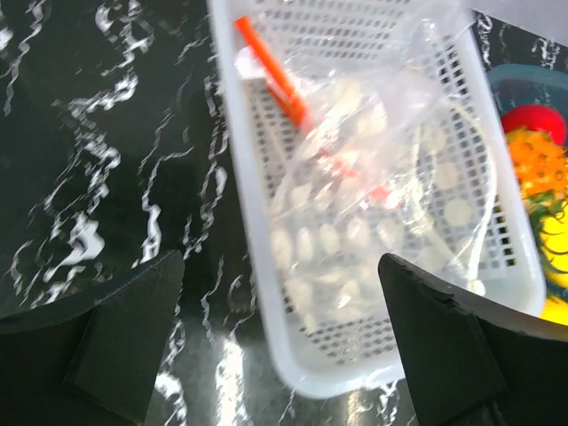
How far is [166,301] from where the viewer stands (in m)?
0.13

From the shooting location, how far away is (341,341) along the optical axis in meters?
0.28

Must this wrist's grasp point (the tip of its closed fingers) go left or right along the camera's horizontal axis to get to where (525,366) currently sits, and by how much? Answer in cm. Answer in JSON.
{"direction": "right", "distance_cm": 4.3}

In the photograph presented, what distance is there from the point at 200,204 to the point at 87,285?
11.8 cm

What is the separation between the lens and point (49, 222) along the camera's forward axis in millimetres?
288

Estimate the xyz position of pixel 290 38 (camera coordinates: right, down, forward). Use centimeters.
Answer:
(0.5, -18.2, 35.2)

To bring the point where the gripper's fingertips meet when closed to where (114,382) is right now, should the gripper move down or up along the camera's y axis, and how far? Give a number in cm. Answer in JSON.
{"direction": "down", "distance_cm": 2.4}

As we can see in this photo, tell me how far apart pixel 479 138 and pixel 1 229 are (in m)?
0.44

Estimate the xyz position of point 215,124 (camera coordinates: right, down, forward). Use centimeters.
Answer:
(-7.2, -9.4, 35.3)

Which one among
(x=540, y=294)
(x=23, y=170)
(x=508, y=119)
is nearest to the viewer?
(x=23, y=170)

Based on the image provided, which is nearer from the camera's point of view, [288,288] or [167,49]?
[288,288]

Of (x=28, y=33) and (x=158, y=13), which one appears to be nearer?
(x=28, y=33)

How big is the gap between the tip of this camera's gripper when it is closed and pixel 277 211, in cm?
15.2

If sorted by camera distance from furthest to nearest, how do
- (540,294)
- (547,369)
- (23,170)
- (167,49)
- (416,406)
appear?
(167,49) → (540,294) → (23,170) → (416,406) → (547,369)

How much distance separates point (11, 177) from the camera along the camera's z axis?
0.28 meters

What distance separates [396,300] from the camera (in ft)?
0.40

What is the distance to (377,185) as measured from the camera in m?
0.39

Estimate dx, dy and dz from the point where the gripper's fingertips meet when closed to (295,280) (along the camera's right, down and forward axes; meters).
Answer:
(0.011, 0.038, 0.160)

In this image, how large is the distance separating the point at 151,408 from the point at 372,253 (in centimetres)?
25.4

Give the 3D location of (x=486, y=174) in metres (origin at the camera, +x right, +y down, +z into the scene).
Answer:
(0.199, -0.041, 0.339)

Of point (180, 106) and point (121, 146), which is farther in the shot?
point (180, 106)

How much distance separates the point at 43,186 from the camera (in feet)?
0.96

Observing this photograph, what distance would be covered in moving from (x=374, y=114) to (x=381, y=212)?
11.8 centimetres

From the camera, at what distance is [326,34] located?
0.36 metres

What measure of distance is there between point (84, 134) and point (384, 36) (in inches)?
12.95

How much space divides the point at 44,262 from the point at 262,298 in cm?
19.0

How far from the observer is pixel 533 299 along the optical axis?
30.8 cm
